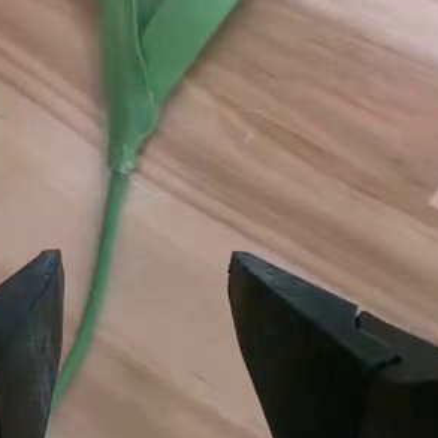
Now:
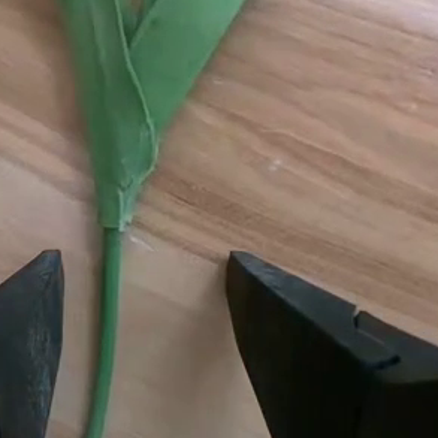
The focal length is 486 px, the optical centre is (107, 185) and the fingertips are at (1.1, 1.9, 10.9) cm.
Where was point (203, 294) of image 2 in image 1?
[187, 231]
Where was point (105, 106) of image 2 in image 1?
[120, 80]
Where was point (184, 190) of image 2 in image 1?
[177, 150]
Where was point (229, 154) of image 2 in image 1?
[214, 126]
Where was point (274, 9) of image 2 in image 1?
[262, 14]
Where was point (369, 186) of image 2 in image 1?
[321, 161]
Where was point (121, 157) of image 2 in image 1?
[128, 119]
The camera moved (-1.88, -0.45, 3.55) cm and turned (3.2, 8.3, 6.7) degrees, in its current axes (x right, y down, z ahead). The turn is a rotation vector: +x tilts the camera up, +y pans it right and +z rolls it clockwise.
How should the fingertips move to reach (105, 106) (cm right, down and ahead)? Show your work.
Match in image 1: (120, 80)
Lens distortion: small
Corrected for the turn = (120, 80) rotated by (-3.2, -8.3, -6.7) degrees = (39, 111)
Disparity in x = 39 − 105 = -66 px
Pixels from centre = 39 − 107 = -68 px
Depth = (focal length × move right − pixels from centre × move ahead) / disparity = (486 × (-1.88) − (-68) × 3.55) / (-66) = (-913.68 − (-241.4)) / (-66) = -672.28 / (-66) = 10.2 cm
Right of the camera = (x − centre x) × depth / focal length = (105 − 107) × 10.2 / 486 = 0.0 cm
Down from the camera = (y − centre y) × depth / focal length = (106 − 185) × 10.2 / 486 = -1.7 cm
From the fingertips = (right, down, depth) − fingertips = (0.0, -1.7, 10.2) − (1.1, 1.9, 10.9) = (-1.1, -3.6, -0.7) cm
Between the fingers? no
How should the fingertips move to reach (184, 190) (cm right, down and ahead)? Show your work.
Match in image 1: (177, 150)
Lens distortion: small
Corrected for the turn = (177, 150) rotated by (-3.2, -8.3, -6.7) degrees = (103, 174)
Disparity in x = 103 − 184 = -81 px
Pixels from centre = 103 − 107 = -4 px
Depth = (focal length × move right − pixels from centre × move ahead) / disparity = (486 × (-1.88) − (-4) × 3.55) / (-81) = (-913.68 − (-14.2)) / (-81) = -899.48 / (-81) = 11.1 cm
Right of the camera = (x − centre x) × depth / focal length = (184 − 107) × 11.1 / 486 = 1.8 cm
Down from the camera = (y − centre y) × depth / focal length = (190 − 185) × 11.1 / 486 = 0.1 cm
From the fingertips = (right, down, depth) − fingertips = (1.8, 0.1, 11.1) − (1.1, 1.9, 10.9) = (0.7, -1.8, 0.2) cm
Between the fingers? maybe
